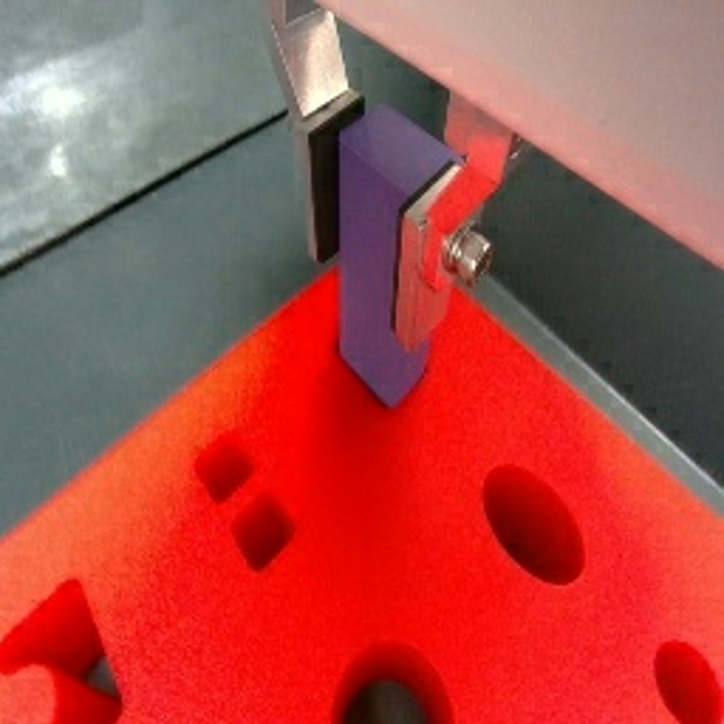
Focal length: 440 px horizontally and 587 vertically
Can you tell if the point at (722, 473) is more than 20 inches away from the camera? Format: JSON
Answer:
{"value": false}
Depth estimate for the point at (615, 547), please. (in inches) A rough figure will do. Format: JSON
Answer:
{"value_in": 6}
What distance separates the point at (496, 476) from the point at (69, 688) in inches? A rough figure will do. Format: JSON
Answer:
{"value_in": 6}
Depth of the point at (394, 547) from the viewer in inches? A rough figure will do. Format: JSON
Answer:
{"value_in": 6}
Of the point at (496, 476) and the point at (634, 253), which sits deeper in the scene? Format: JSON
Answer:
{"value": "point at (634, 253)"}
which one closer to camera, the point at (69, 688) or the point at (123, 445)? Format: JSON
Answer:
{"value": "point at (69, 688)"}
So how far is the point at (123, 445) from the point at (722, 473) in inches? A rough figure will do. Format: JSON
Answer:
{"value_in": 11}
